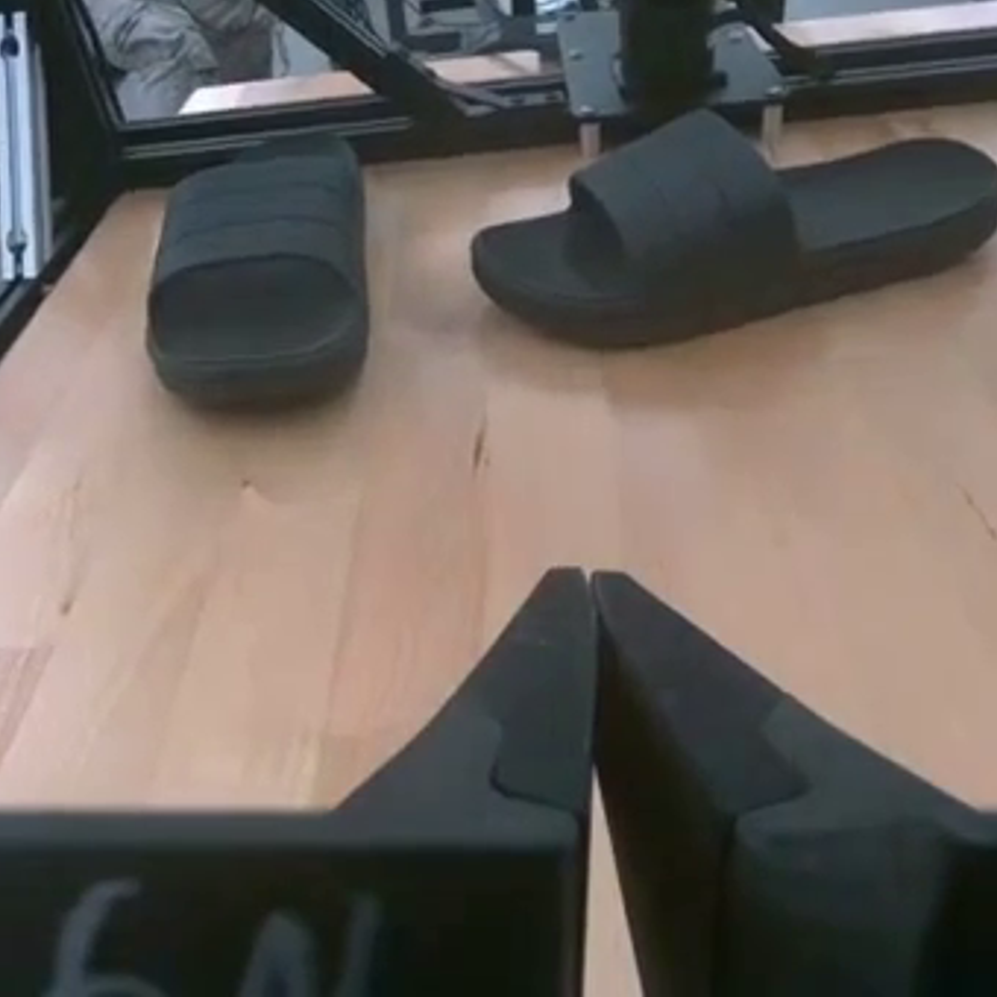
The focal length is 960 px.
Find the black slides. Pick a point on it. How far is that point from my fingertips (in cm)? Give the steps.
Where the fingertips would meet: pixel (604, 634), depth ≈ 10.9 cm
Black slides: pixel (262, 268), depth ≈ 39.1 cm
Forward = object depth - fingertip depth = 39.1 - 10.9 = 28.2 cm
Right of the fingertips ≈ -11.2 cm
Down from the fingertips ≈ -10.1 cm
Distance = √(forward² + right² + down²) = √(28.2² + (-11.2)² + (-10.1)²) = 32.0 cm
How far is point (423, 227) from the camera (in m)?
0.510
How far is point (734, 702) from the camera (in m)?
0.074
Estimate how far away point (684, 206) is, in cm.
38.2
